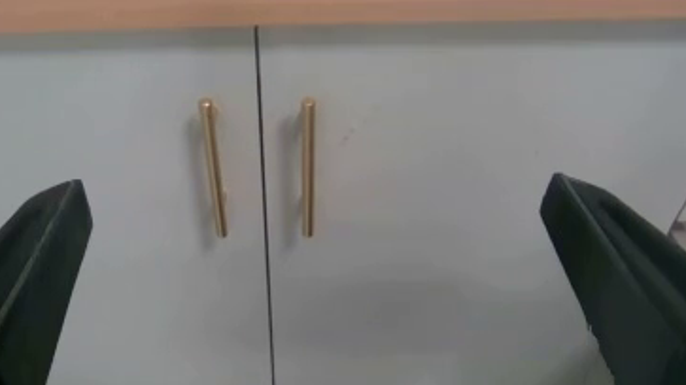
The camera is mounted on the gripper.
| camera depth of pixel 407,33 | 441 millimeters |
| distance camera to pixel 452,102 | 484 millimeters |
| range to pixel 78,133 | 472 millimeters |
| straight-line distance pixel 452,102 to pixel 154,308 | 372 millimeters |
